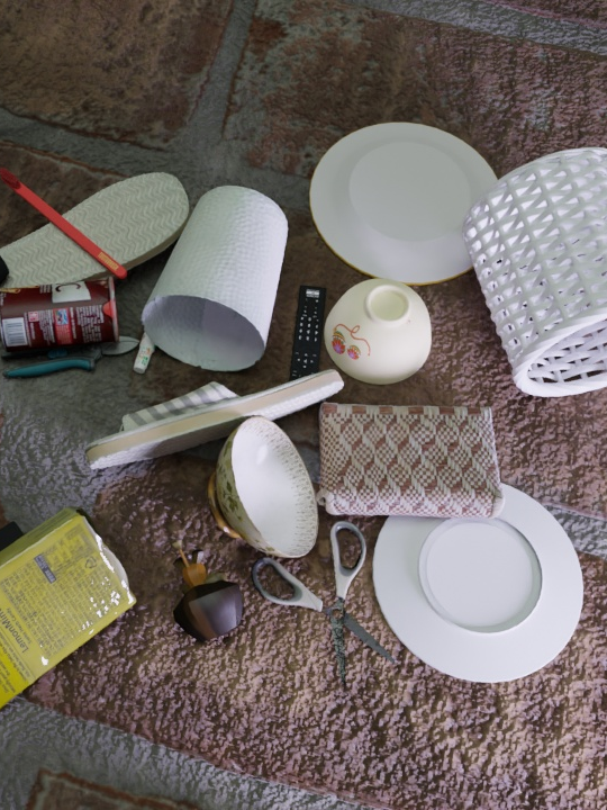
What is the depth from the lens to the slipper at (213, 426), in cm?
104.5
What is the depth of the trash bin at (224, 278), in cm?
110.2
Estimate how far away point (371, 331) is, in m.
1.070
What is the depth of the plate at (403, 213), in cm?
120.5
